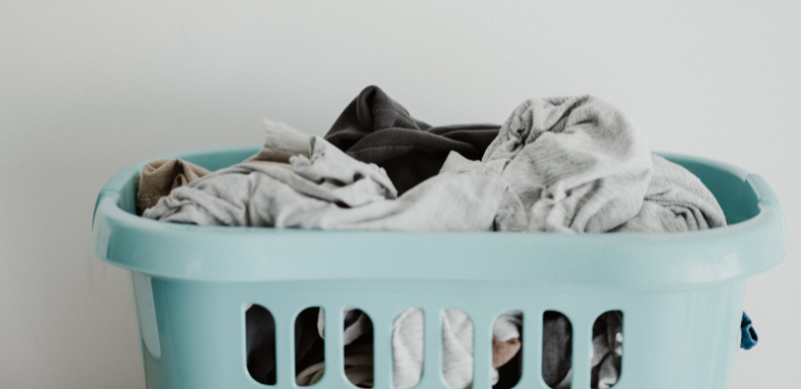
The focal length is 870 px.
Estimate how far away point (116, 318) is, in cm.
110.8
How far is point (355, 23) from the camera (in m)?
1.017
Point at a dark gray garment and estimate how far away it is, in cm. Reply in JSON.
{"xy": [403, 138], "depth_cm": 81.0}
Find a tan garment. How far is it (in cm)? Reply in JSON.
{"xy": [164, 180], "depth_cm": 80.6}
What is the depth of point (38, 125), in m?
1.044
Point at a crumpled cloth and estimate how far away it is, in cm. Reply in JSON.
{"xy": [338, 195], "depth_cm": 66.5}
